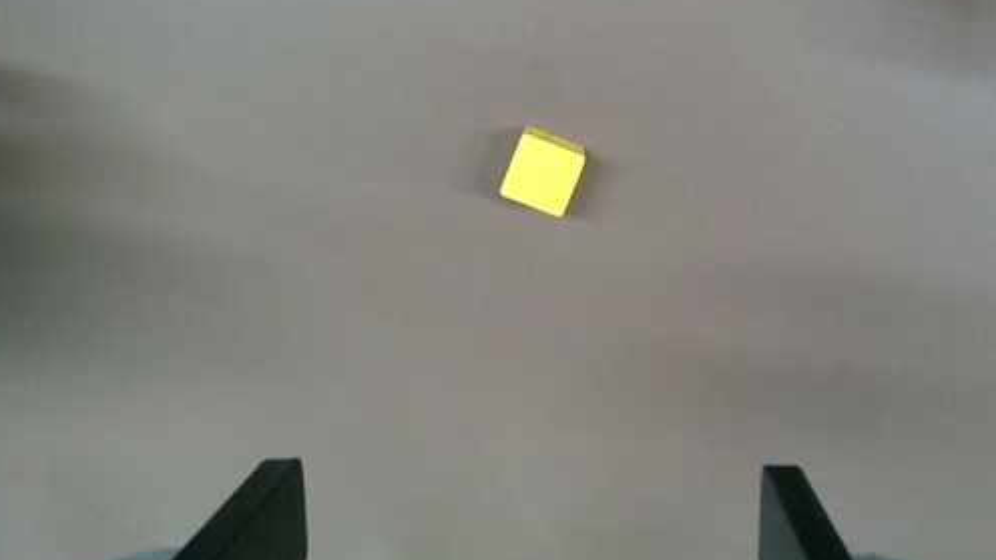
The up/down move of the end effector in its own frame that lines it up with the yellow block is 3.3 cm up.
The distance from the camera to the yellow block is 56.9 cm.
